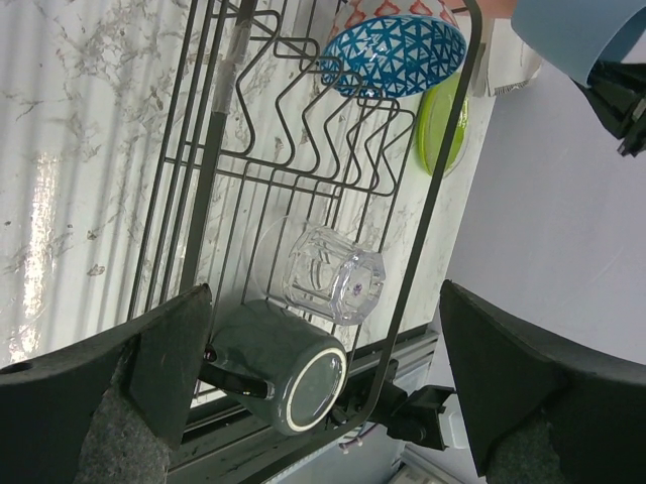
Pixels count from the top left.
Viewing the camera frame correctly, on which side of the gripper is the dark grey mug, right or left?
left
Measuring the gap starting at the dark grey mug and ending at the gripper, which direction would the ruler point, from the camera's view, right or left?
right
